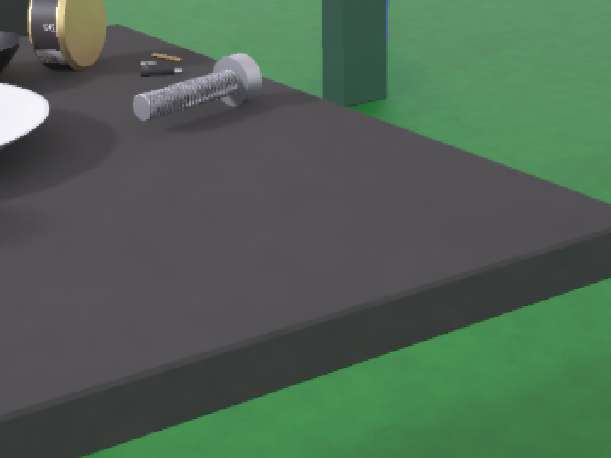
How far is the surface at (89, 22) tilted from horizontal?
90 deg
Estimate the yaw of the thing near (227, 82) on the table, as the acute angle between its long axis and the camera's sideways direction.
51 deg
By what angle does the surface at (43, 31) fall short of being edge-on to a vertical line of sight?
0 deg
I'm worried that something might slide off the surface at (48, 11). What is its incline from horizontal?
66 deg
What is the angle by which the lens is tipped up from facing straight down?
68 deg
